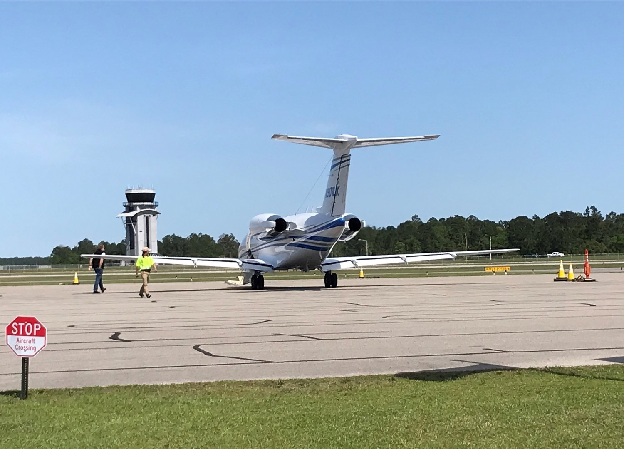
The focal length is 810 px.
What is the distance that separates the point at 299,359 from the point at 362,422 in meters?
4.86

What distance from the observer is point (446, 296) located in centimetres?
2964

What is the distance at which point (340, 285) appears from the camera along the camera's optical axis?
42.8m

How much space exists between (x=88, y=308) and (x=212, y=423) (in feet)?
61.9

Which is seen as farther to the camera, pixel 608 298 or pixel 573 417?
pixel 608 298

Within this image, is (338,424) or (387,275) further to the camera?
(387,275)

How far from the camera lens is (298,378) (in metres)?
10.5

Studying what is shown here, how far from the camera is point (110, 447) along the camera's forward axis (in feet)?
22.4

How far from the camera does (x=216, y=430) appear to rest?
7.32m

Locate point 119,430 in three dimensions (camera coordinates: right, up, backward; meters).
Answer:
(-1.75, -1.87, -7.36)

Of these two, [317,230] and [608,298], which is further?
[317,230]

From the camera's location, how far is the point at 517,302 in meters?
24.8

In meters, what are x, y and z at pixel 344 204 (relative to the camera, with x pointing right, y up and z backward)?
(1.52, 0.93, -37.66)

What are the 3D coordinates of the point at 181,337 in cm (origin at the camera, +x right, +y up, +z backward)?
(-256, -221, -1583)

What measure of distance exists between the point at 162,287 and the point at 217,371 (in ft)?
114

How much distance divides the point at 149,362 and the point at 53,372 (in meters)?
1.45

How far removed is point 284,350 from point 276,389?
3.98m

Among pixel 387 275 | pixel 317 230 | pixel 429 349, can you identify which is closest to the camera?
pixel 429 349

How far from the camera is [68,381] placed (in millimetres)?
10523

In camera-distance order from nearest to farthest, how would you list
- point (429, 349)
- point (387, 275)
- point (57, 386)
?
1. point (57, 386)
2. point (429, 349)
3. point (387, 275)

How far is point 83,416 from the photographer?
7969mm

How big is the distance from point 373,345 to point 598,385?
543cm

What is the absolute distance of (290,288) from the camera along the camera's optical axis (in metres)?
39.7
